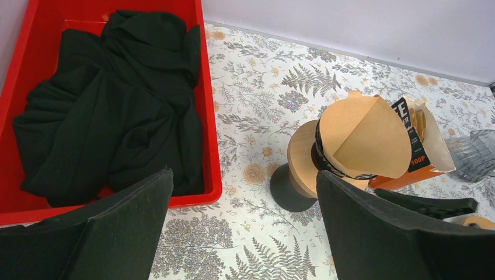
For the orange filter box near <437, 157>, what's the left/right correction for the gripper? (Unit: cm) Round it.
About 33 centimetres to the right.
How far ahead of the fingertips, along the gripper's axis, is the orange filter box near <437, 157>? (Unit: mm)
175 millimetres along the approach axis.
